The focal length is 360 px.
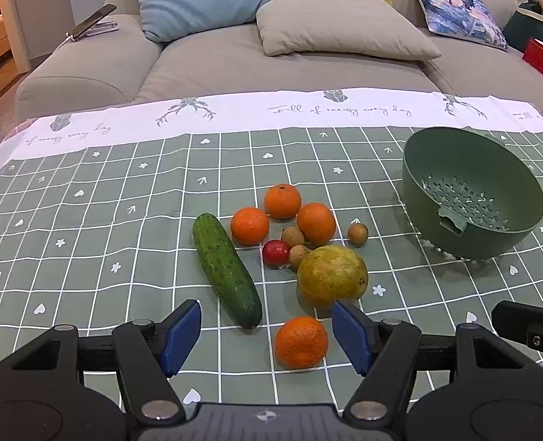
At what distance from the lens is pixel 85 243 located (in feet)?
1.333

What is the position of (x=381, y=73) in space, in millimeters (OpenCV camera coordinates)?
(258, -343, 755)

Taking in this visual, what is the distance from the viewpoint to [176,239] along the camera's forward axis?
407mm

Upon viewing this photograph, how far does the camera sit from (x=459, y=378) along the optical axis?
6.6cm

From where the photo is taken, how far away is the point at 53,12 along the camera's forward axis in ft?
6.446

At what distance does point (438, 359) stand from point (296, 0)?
3.424 ft

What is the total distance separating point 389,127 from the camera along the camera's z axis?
23.14 inches

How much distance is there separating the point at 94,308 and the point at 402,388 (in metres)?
0.354

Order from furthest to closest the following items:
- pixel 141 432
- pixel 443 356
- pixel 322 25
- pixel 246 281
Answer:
1. pixel 322 25
2. pixel 246 281
3. pixel 443 356
4. pixel 141 432

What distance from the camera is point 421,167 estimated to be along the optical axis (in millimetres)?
457

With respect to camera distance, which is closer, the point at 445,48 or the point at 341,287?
the point at 341,287

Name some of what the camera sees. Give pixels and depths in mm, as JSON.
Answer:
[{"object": "beige sofa", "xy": [312, 62], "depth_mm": 775}, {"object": "large yellow-green fruit", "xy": [332, 276], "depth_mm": 306}, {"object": "green checked tablecloth", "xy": [74, 238], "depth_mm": 411}, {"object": "small red fruit", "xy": [275, 253], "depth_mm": 371}, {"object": "cucumber", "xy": [227, 269], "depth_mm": 337}, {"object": "lone orange", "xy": [301, 342], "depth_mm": 284}]

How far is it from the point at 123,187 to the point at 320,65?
0.532m

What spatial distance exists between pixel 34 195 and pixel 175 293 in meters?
0.323

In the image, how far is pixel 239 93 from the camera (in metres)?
0.678

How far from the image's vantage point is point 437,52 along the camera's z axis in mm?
770

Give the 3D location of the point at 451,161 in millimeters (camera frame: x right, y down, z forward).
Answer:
(258, -85, 459)

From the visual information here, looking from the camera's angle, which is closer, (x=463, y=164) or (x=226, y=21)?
(x=463, y=164)
